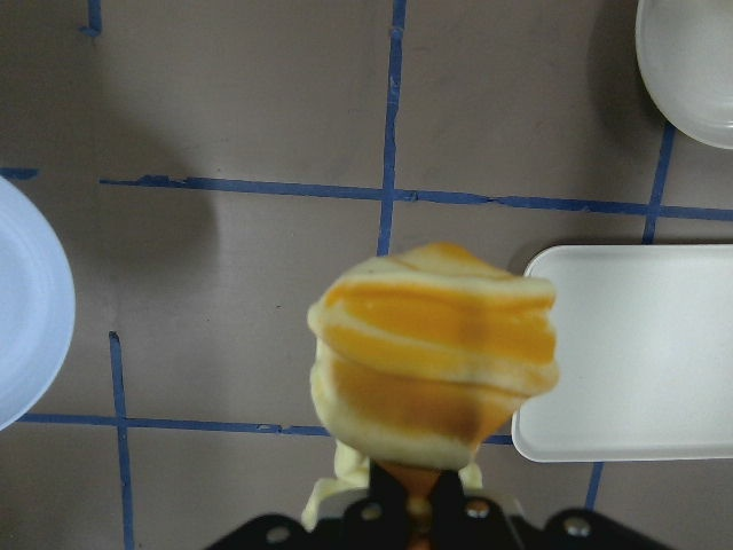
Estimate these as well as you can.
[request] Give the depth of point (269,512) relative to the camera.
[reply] 21.9 in, roughly.
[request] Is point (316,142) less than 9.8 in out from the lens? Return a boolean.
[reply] false
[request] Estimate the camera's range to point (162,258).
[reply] The camera is 18.8 in from point (162,258).
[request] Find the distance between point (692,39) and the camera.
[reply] Looks like 16.8 in.
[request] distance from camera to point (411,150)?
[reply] 17.9 in or so.
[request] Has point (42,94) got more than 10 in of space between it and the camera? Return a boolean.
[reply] true
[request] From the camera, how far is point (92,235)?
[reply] It's roughly 18.6 in from the lens.
